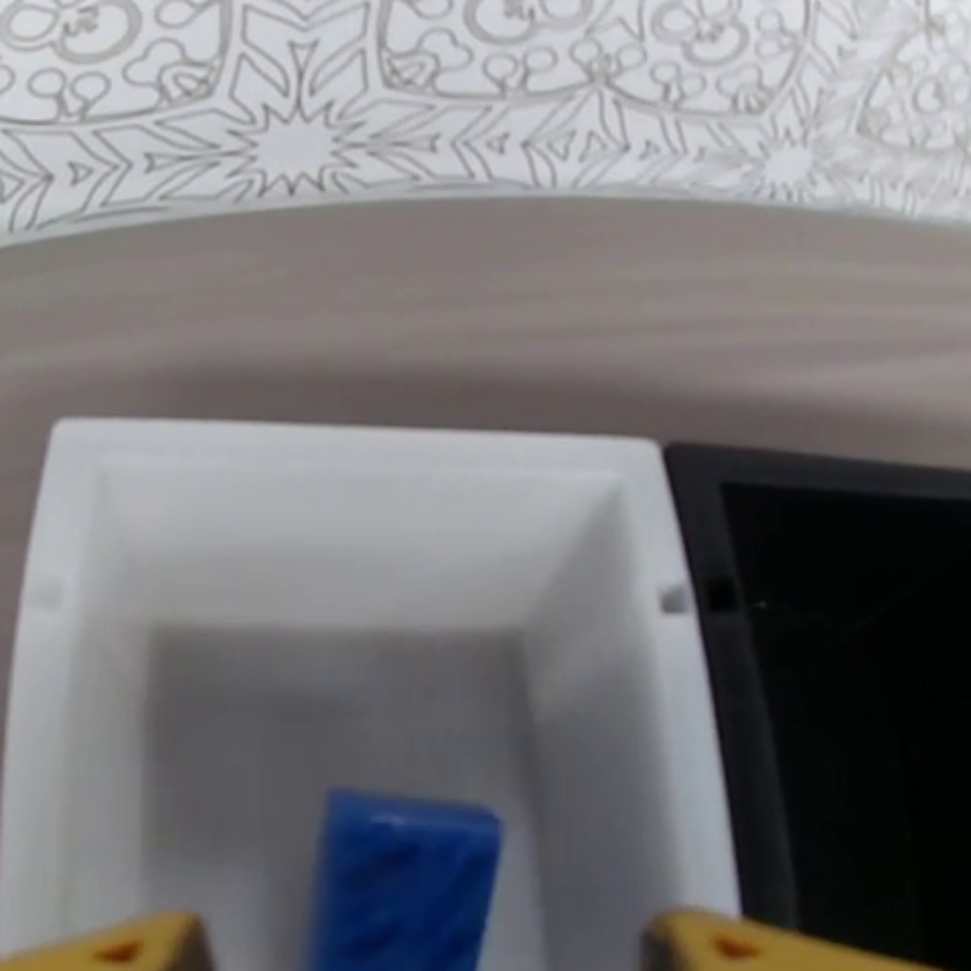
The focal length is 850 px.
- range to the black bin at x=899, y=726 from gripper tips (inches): 7.8
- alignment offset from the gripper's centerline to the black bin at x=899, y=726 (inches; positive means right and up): 5.8, -2.6
